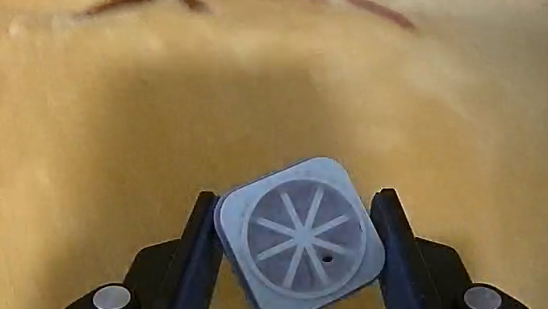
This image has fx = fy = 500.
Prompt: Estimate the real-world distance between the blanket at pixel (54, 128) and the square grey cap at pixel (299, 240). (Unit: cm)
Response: About 10.4 cm, straight-line.

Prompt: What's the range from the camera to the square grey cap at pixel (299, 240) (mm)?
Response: Roughly 98 mm.

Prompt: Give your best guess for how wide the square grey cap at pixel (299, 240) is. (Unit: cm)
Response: Probably around 3.1 cm.

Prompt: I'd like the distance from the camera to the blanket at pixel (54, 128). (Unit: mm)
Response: Depth: 156 mm.

